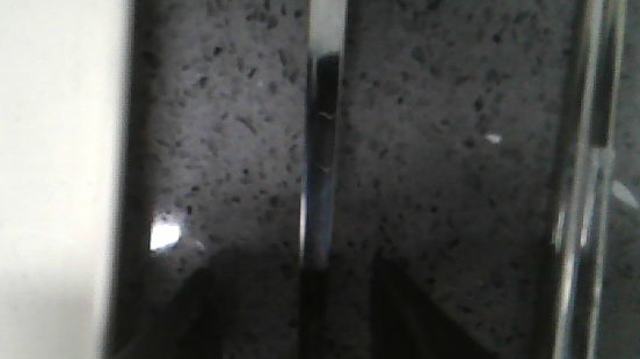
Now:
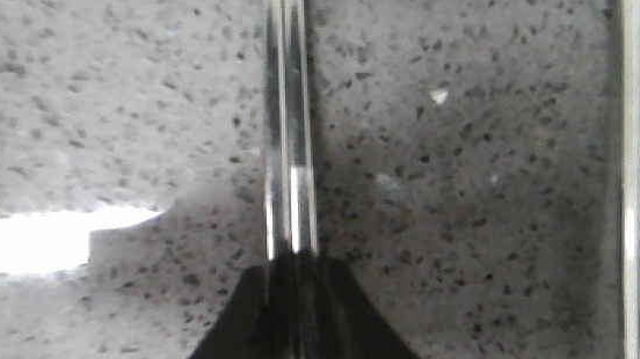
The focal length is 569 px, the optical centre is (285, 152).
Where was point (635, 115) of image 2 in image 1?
out of view
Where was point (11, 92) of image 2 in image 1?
[259, 41]
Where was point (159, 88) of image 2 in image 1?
[409, 59]
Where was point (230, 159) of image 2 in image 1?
[467, 142]
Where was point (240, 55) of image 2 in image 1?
[498, 37]
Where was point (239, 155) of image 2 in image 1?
[477, 140]
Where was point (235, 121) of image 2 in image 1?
[481, 104]
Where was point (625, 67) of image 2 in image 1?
out of view
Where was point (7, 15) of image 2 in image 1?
out of view
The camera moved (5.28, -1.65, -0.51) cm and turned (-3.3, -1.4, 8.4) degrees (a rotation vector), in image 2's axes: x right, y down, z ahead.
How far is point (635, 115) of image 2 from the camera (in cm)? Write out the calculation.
In image 1: out of view, so can't triangulate
Depth by eye ≈ 12.3 cm
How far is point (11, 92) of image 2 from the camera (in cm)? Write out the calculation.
In image 1: (259, 41)
Lens distortion: small
Without the rotation = (259, 41) rotated by (3.3, 1.4, -8.4) degrees = (254, 11)
Parallax in x = 254 - 11 = 243 px
Pixels from centre = 254 - 285 = -31 px
Depth = (focal length * move right - pixels from centre * move ahead) / parallax = (569 * 5.28 - (-31) * (-0.51)) / 243 = (3004.32 - 15.81) / 243 = 2988.51 / 243 = 12.3 cm
